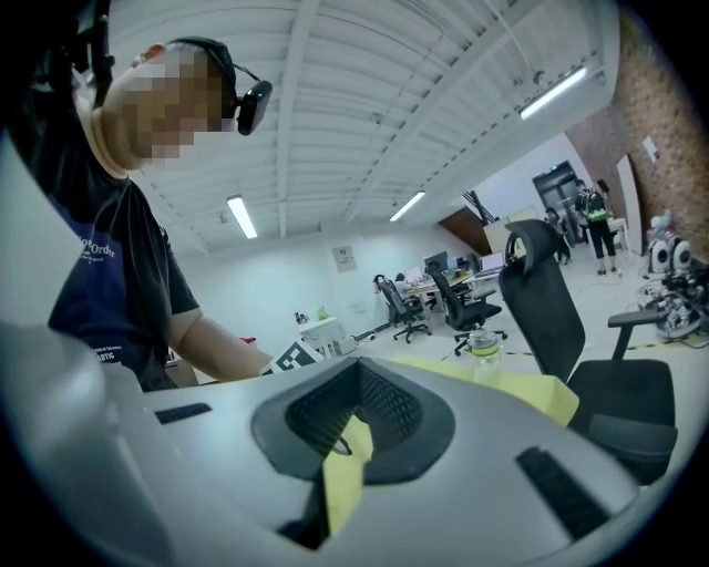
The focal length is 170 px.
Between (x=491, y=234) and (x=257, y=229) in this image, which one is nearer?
(x=257, y=229)

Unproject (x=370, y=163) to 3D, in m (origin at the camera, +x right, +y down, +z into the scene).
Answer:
(0.233, -1.878, 2.356)

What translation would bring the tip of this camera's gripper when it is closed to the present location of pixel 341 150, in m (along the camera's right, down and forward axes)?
(-0.188, -1.834, 1.834)

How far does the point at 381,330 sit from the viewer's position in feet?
12.71

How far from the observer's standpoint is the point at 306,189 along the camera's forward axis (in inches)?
101.89

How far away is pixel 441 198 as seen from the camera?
372.9cm

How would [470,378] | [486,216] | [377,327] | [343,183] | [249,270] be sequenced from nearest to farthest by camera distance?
[470,378]
[343,183]
[249,270]
[377,327]
[486,216]

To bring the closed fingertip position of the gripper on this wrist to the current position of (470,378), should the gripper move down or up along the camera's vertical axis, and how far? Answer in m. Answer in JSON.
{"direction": "down", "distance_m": 0.245}

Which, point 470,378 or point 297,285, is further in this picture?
point 297,285

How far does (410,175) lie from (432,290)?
90.41 inches

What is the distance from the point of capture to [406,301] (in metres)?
3.16

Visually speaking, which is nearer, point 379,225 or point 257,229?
point 257,229

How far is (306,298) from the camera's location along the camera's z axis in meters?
3.51

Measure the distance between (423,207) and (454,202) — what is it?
1183 mm

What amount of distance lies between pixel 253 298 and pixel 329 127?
10.636 ft

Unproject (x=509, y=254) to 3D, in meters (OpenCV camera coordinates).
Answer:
(0.545, -0.094, 0.470)

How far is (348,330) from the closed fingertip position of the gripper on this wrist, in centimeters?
370.0

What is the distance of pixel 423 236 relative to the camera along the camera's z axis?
5029mm

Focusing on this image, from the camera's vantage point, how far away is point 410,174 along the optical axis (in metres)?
2.90

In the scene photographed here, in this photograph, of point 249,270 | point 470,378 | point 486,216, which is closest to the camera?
point 470,378

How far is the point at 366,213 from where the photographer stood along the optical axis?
13.705 feet

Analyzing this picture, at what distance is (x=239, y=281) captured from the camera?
3.10 metres

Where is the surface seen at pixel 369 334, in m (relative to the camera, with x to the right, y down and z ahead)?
(0.307, 1.252, 3.712)

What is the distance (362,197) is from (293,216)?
151.1 cm

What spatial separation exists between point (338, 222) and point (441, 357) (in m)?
3.61

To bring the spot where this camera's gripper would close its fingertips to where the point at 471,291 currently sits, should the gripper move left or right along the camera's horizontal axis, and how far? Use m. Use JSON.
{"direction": "right", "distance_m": 1.535}

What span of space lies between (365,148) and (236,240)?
3177 millimetres
